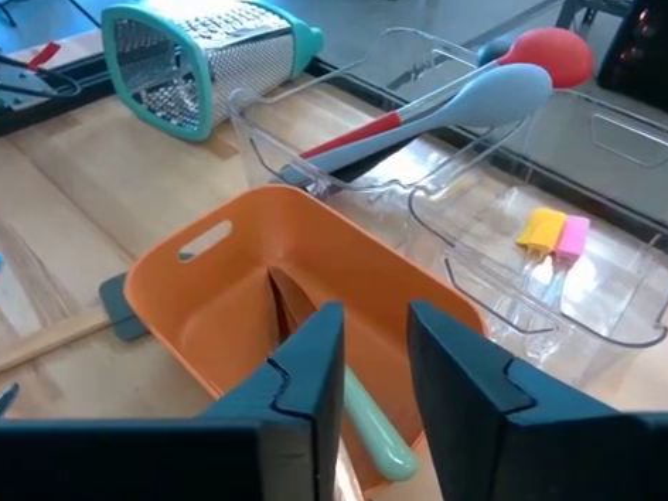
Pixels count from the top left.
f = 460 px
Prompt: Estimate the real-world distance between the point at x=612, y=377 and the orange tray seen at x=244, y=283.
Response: 294 millimetres

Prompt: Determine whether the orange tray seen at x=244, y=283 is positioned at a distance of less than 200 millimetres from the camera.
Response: no

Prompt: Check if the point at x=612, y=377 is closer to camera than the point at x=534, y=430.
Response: no

